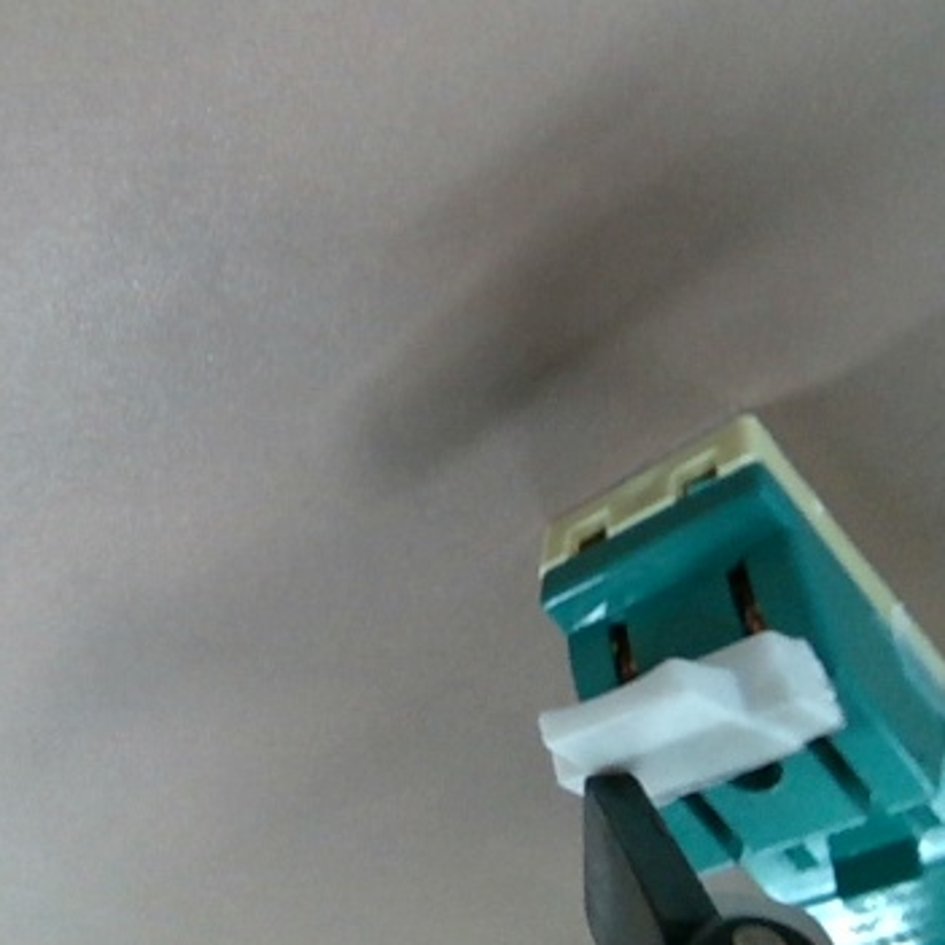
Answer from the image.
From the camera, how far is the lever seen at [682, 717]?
5.8 inches

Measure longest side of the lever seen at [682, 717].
1.7 inches

